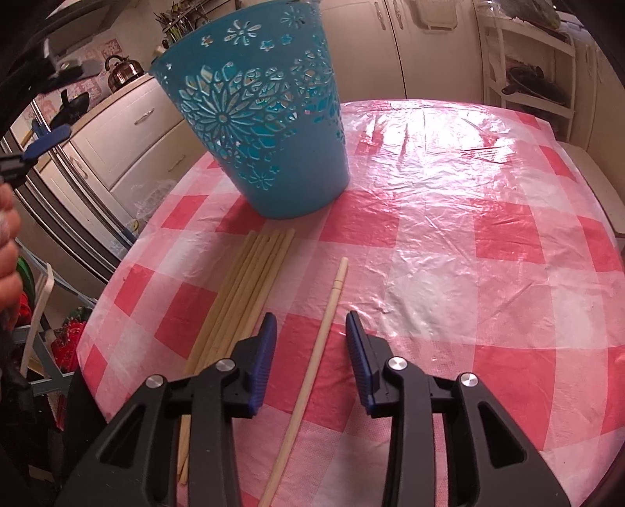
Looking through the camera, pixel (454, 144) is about 19.1 centimetres away.
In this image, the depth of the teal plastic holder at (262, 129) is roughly 12.4 centimetres.
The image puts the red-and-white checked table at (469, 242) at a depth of 13.1 centimetres.
